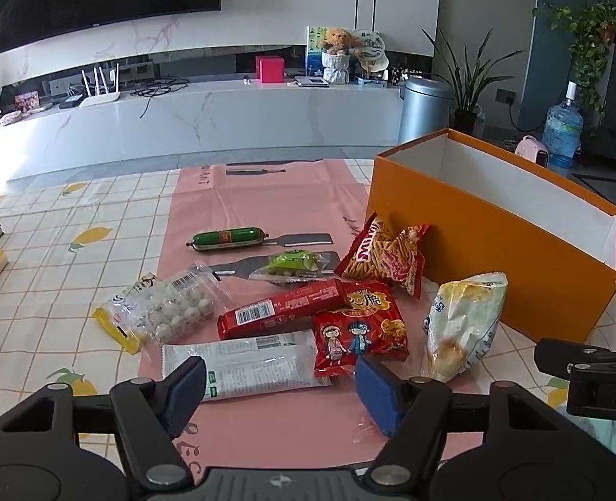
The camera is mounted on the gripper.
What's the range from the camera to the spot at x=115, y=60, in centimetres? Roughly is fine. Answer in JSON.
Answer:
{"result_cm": 158}
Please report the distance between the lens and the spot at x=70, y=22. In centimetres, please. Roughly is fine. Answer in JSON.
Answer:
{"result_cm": 133}
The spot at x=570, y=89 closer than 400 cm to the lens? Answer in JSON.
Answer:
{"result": true}
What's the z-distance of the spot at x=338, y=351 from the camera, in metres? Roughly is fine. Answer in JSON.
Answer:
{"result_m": 0.29}
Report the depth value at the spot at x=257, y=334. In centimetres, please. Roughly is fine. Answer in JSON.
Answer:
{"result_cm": 33}
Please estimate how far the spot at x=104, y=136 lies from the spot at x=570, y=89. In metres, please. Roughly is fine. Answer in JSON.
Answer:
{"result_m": 2.68}
